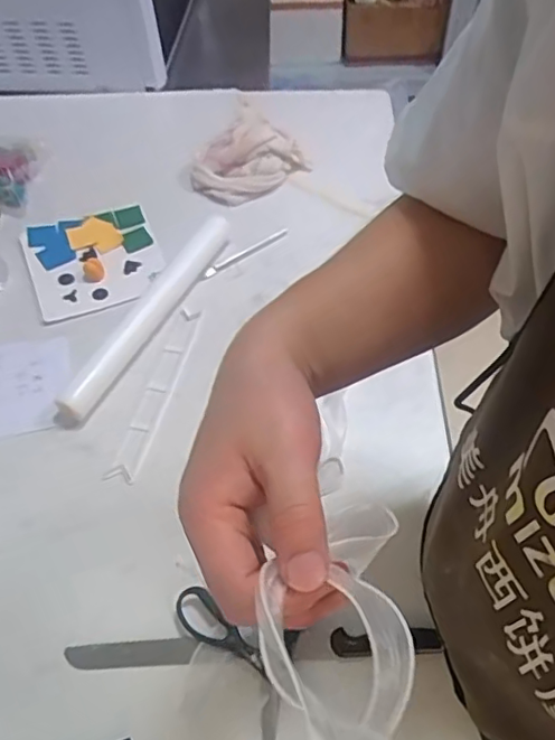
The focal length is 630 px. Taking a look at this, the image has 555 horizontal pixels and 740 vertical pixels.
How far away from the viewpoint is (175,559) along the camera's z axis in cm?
62.6

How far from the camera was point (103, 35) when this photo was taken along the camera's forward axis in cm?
107.8

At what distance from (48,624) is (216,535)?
1.380 feet

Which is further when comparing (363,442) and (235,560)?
(363,442)

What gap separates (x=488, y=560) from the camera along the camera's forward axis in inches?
12.96

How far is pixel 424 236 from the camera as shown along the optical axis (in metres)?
0.397

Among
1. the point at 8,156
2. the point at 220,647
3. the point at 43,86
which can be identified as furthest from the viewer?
the point at 43,86

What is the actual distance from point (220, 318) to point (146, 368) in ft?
0.369

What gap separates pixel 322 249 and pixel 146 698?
0.606m

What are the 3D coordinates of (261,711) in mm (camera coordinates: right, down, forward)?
(-15, 302, 526)

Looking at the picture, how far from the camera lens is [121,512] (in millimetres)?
669

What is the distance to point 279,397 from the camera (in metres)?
0.302

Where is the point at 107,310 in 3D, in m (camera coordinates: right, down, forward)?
(-0.215, -0.069, 0.848)

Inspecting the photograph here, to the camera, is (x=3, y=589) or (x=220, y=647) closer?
(x=220, y=647)

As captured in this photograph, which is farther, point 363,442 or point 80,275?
point 80,275

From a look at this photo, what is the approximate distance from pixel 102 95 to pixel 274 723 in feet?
3.258

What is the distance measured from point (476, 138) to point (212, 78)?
1172 millimetres

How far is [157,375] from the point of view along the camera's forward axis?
777 millimetres

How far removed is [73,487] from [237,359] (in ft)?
1.442

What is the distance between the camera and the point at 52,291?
862mm

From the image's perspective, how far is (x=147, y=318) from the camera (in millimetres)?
825

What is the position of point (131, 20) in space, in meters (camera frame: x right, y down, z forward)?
(-0.221, -0.528, 1.084)

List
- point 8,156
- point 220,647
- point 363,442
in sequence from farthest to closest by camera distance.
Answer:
point 8,156 → point 363,442 → point 220,647
